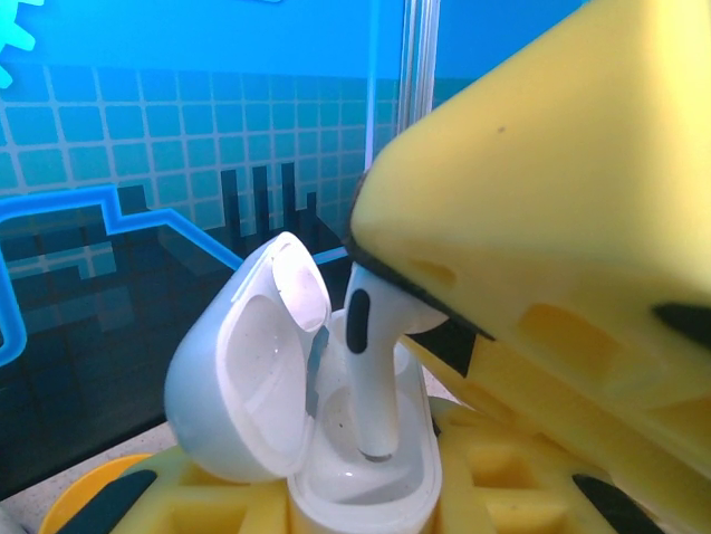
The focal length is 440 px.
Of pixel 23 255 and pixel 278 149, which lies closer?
pixel 23 255

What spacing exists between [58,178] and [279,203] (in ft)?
0.819

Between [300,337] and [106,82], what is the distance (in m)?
0.431

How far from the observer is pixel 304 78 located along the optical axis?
1.791ft

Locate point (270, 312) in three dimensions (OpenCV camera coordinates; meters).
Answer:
(-0.014, 0.007, 0.072)

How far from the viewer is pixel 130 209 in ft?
1.462

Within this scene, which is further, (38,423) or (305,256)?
(38,423)

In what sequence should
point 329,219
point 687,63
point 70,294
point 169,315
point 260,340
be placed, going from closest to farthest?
point 687,63
point 260,340
point 70,294
point 169,315
point 329,219

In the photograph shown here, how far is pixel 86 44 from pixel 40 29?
1.29 inches

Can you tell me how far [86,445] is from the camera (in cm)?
48.2

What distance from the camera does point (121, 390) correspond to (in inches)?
19.44

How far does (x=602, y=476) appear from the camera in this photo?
0.060 meters

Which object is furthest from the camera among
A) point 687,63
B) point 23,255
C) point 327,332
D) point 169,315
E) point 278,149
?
point 278,149

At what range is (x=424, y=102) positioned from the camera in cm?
65.6

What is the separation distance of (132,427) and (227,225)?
267 mm

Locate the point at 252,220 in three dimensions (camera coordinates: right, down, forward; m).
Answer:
(-0.131, -0.059, 0.555)

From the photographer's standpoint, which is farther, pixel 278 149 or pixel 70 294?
pixel 278 149

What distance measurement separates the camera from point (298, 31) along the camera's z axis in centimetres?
52.1

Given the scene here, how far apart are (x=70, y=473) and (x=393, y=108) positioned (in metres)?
0.626

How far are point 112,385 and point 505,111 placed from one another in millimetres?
550

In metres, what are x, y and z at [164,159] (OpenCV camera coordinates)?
(-0.201, -0.114, 0.456)

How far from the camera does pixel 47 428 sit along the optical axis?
1.469 ft

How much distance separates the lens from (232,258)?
550 millimetres
